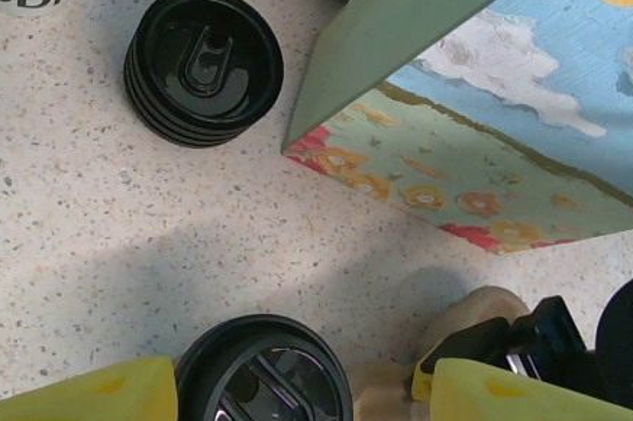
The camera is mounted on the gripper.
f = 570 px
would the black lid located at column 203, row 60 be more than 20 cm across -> nope
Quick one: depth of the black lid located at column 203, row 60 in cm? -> 34.3 cm
